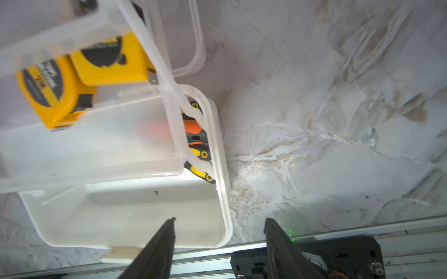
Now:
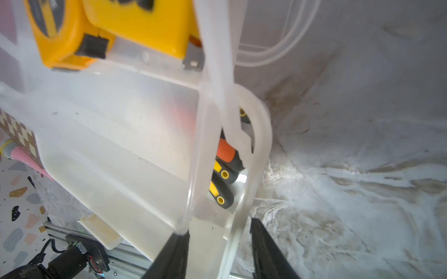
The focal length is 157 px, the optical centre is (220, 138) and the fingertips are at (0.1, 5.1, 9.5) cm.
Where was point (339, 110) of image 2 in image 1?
[238, 121]
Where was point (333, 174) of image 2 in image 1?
[242, 159]
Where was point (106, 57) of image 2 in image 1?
[93, 106]
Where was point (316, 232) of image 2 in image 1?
[240, 199]
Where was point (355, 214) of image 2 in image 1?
[256, 181]
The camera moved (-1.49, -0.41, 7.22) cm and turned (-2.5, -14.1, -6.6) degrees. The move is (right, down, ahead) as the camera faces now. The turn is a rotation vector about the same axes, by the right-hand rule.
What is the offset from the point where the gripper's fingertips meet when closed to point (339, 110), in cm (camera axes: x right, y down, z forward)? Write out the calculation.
Same point in image 1: (238, 121)
Lens distortion: small
Corrected for the turn = (238, 121) rotated by (2.5, 14.1, 6.6) degrees = (282, 117)
Disparity in x = 282 - 339 = -57 px
Pixels from centre = 282 - 220 = 62 px
Depth = (focal length · move right - pixels from centre · move ahead) / disparity = (157 · (-1.49) - 62 · 7.22) / (-57) = (-233.93 - 447.64) / (-57) = -681.57 / (-57) = 12.0 cm
Right of the camera = (x - centre x) · depth / focal length = (339 - 220) · 12.0 / 157 = 9.1 cm
Down from the camera = (y - centre y) · depth / focal length = (110 - 138) · 12.0 / 157 = -2.1 cm
From the fingertips = (right, down, depth) - fingertips = (9.1, -2.1, 12.0) - (0.1, 5.1, 9.5) = (9.0, -7.2, 2.5) cm
Between the fingers? no
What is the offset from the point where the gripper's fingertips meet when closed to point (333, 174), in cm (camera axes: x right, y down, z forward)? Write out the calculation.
Same point in image 1: (242, 159)
Lens distortion: small
Corrected for the turn = (242, 159) rotated by (2.5, 14.1, 6.6) degrees = (281, 158)
Disparity in x = 281 - 333 = -52 px
Pixels from centre = 281 - 220 = 61 px
Depth = (focal length · move right - pixels from centre · move ahead) / disparity = (157 · (-1.49) - 61 · 7.22) / (-52) = (-233.93 - 440.42) / (-52) = -674.35 / (-52) = 13.0 cm
Right of the camera ≈ 9.4 cm
Down from the camera ≈ 2.7 cm
From the fingertips = (right, down, depth) - fingertips = (9.4, 2.7, 13.0) - (0.1, 5.1, 9.5) = (9.3, -2.4, 3.5) cm
Between the fingers? no
